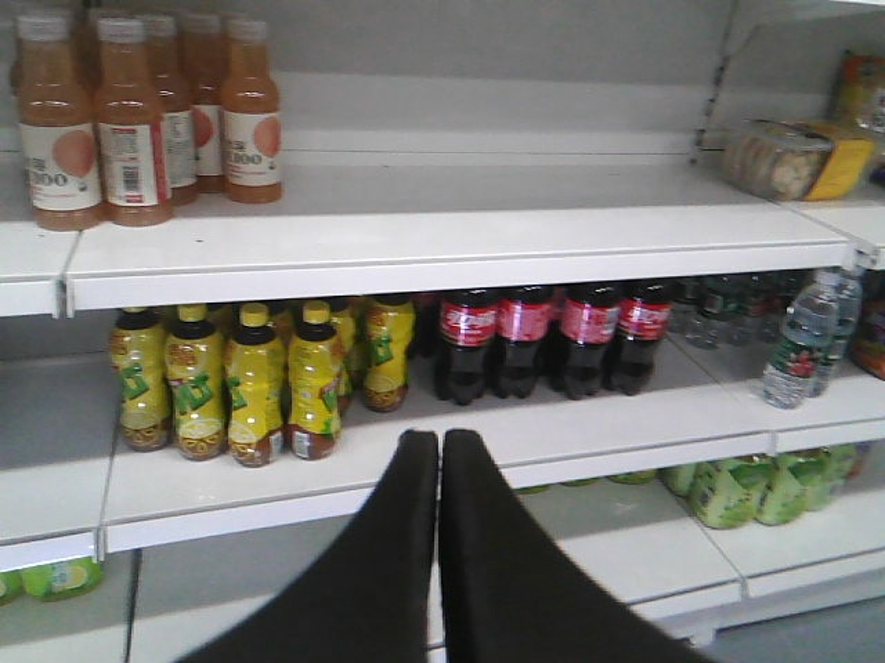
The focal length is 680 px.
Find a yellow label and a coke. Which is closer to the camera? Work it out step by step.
Yellow label: at (314, 362), depth ~ 78.3 cm
Coke: at (468, 311), depth ~ 90.9 cm
Depths: 78.3 < 90.9
Answer: yellow label
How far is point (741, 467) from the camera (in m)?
1.10
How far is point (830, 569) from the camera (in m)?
1.13
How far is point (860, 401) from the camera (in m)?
1.09
